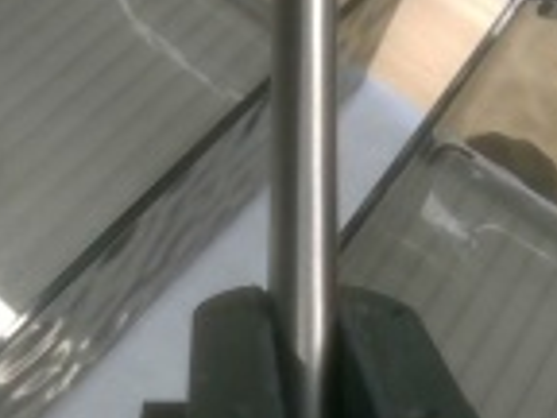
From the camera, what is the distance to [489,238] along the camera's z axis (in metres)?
0.300

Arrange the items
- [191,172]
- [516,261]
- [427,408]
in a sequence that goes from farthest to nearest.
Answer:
1. [516,261]
2. [191,172]
3. [427,408]

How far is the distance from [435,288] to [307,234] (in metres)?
0.206

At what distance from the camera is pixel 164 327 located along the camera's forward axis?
0.855 feet

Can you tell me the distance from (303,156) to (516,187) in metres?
0.238

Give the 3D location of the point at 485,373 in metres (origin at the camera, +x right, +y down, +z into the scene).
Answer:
(0.067, 0.054, 0.275)

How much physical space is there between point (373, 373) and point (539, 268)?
23.1 cm

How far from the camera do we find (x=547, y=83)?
0.277m

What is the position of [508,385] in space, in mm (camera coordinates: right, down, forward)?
(74, 58, 274)

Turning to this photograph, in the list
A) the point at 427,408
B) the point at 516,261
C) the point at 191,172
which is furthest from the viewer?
the point at 516,261

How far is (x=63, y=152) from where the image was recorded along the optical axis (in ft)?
0.927

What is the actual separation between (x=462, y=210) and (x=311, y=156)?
0.224 metres

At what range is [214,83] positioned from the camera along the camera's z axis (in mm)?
309

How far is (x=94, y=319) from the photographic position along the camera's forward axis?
217mm

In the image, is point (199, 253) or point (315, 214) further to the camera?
point (199, 253)

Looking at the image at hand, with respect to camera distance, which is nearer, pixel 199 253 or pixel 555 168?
pixel 199 253

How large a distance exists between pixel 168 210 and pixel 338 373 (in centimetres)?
13.0

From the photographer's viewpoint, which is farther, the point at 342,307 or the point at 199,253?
the point at 199,253

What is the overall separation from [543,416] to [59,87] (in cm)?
19.6

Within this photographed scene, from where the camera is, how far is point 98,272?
0.194 meters

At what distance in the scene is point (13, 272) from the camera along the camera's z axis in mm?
258

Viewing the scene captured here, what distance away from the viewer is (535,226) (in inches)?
12.04

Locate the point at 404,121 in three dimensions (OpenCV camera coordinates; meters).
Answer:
(0.046, -0.031, 0.320)
